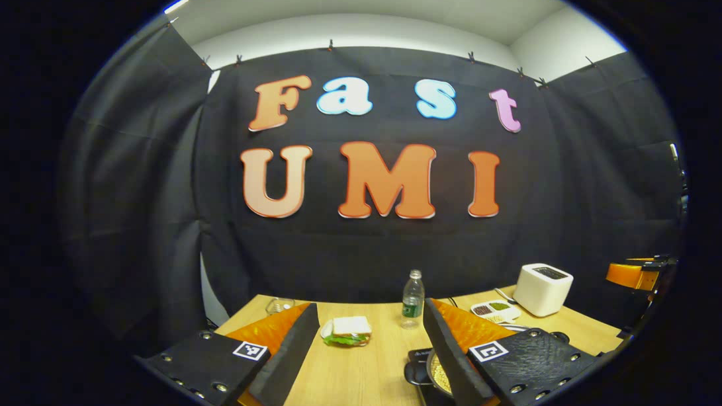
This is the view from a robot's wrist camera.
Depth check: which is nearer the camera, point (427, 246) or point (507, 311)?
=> point (507, 311)
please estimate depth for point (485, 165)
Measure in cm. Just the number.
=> 75.4
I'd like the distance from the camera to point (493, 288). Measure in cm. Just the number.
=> 74.3
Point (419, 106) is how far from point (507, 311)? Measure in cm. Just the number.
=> 95.3
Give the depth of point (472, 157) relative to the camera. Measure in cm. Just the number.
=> 75.7
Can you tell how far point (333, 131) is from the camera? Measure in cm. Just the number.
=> 78.3
